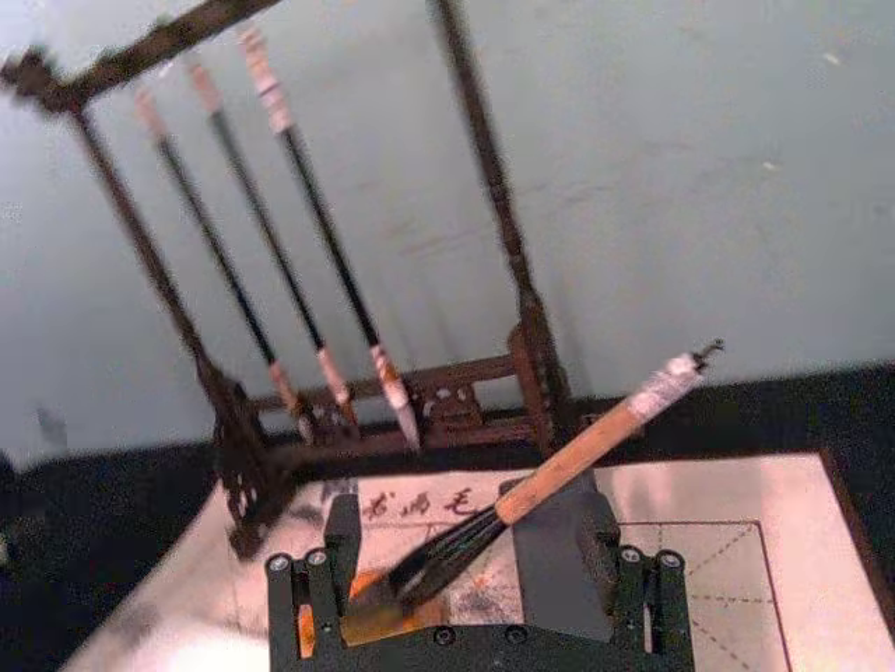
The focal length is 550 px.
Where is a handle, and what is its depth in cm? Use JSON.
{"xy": [669, 384], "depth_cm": 23.1}
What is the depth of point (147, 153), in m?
0.49
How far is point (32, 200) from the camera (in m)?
0.56
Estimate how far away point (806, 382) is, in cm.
39.1
